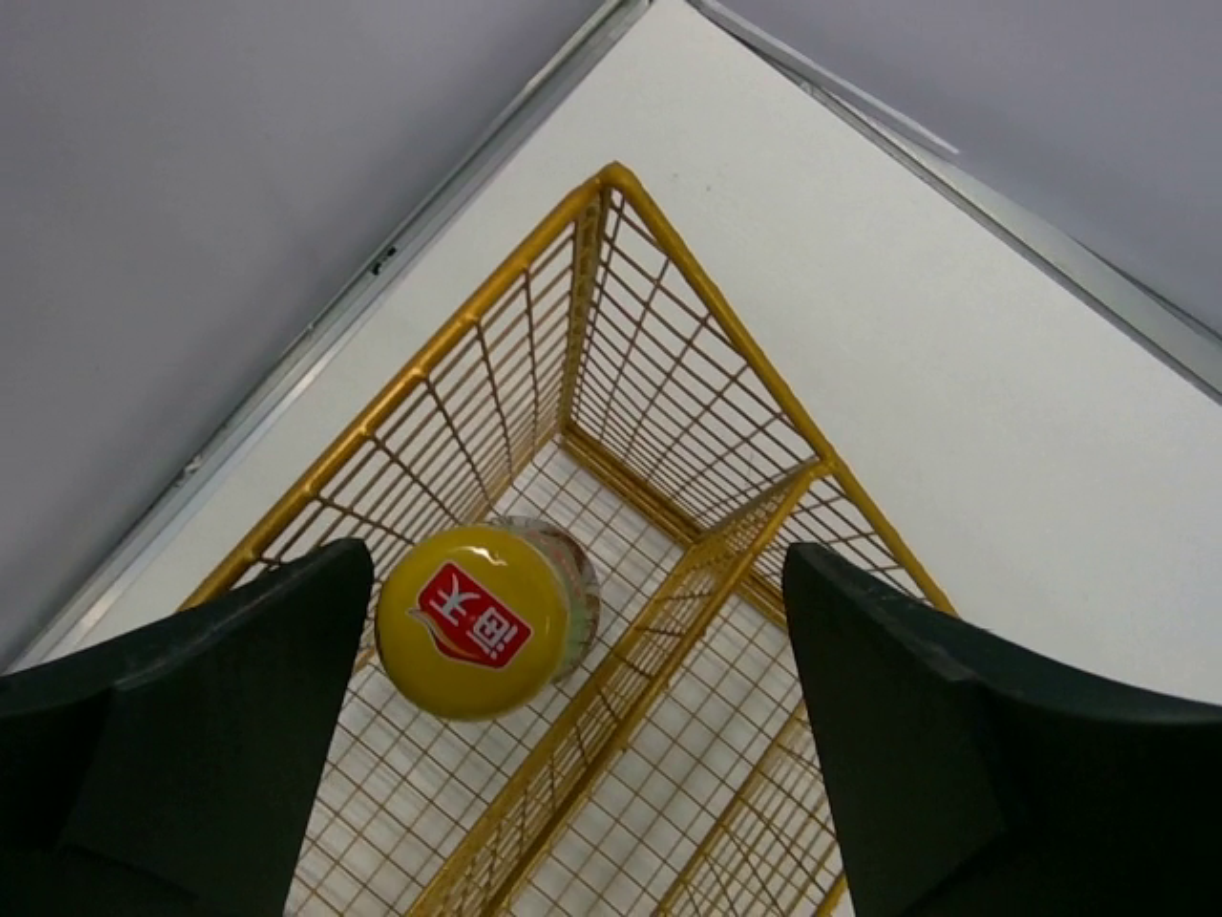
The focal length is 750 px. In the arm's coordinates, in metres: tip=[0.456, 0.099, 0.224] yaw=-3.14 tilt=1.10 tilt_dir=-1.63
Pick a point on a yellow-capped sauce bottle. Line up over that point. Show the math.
Yellow-capped sauce bottle: pixel (485, 619)
Where the gripper would land: (537, 599)
Gap right in the image ≈ -0.016 m
Gap up in the image ≈ -0.013 m
Image right, in the arm's axes = (cos(yaw), sin(yaw)) = (cos(-3.14), sin(-3.14)) = (-1.000, -0.002)
Image up, in the arm's axes = (-sin(yaw), cos(yaw)) = (0.002, -1.000)
Move = gap right · image right + gap up · image up = -0.016 · (-1.000, -0.002) + (-0.013) · (0.002, -1.000) = (0.016, 0.013) m
Target = tip + move = (0.456, 0.099) + (0.016, 0.013) = (0.472, 0.112) m
Distance to move = √(0.016² + 0.013²) = 0.021 m
Already lined up (within 0.02 m)? 0.021 ≥ 0.02, so no
